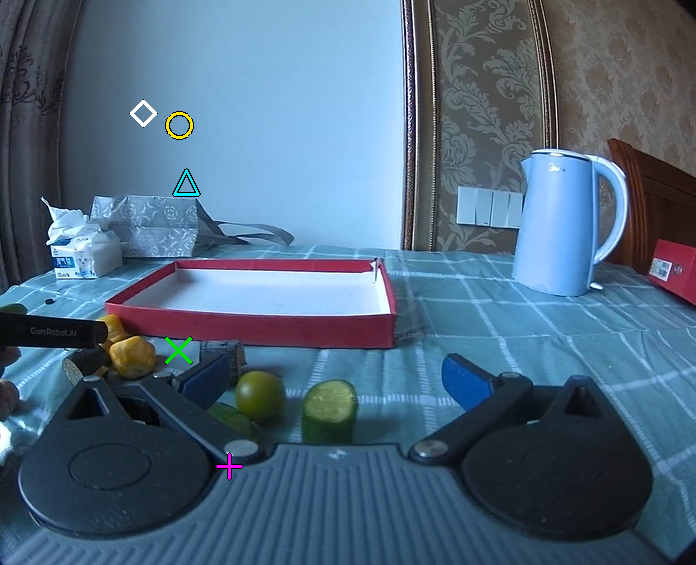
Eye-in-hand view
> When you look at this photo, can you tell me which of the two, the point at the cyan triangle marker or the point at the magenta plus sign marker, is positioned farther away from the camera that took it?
The point at the cyan triangle marker is further.
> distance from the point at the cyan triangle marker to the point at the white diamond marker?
approx 11.9 inches
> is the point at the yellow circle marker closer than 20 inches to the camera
no
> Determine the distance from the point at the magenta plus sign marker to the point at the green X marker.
Around 10.5 inches.
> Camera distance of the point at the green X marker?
11.1 inches.
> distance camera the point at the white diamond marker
That's 31.6 inches.
